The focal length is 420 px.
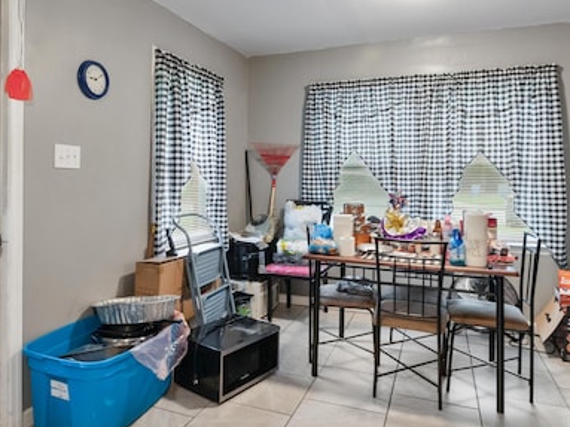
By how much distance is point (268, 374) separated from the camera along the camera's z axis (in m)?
2.73

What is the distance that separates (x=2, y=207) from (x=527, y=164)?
3691 mm

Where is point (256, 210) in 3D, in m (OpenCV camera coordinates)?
(-0.30, -0.04, 4.34)

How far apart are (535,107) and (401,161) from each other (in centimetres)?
112

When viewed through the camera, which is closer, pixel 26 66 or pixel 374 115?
pixel 26 66

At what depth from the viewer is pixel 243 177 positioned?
4.31 m

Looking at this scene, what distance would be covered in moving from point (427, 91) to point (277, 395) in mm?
2791

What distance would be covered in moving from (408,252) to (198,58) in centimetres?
229

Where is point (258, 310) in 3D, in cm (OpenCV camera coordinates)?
(-24, 82, 363)

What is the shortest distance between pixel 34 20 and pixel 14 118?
1.74ft

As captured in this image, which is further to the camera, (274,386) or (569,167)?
(569,167)

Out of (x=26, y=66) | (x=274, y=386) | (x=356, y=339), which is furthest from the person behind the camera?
(x=356, y=339)

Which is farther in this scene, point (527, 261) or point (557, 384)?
point (527, 261)

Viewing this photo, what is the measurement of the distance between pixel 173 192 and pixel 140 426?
1.52m

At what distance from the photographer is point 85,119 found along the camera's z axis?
2.34 metres

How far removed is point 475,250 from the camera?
7.60 ft

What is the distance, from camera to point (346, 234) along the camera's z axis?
2.59 meters

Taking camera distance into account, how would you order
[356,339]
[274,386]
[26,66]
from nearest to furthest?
[26,66]
[274,386]
[356,339]

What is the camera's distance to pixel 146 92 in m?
2.82

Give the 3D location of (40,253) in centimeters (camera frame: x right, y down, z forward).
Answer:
(-126, 20, 212)

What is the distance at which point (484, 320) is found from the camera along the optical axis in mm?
2378

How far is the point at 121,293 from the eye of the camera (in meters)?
2.69

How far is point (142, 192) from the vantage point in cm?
284
